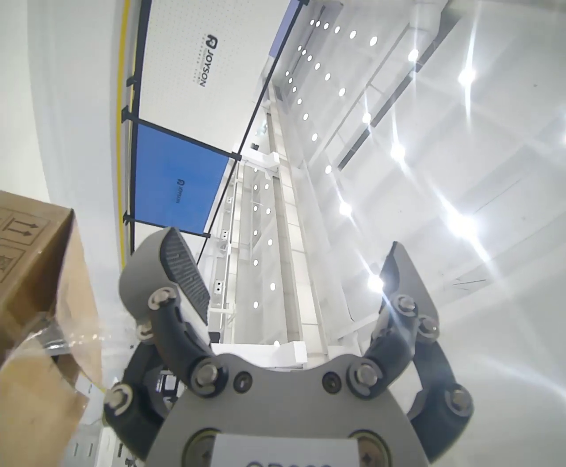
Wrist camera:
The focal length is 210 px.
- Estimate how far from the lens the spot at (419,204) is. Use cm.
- About 431.7 cm.
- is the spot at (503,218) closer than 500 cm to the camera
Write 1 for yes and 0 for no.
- 1
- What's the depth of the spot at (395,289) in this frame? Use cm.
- Approximately 9.0 cm.
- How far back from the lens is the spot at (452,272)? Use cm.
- Depth: 371.9 cm.
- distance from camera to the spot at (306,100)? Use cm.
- Close to 711.7 cm.
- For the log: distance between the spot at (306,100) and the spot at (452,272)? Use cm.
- It's about 668.3 cm.
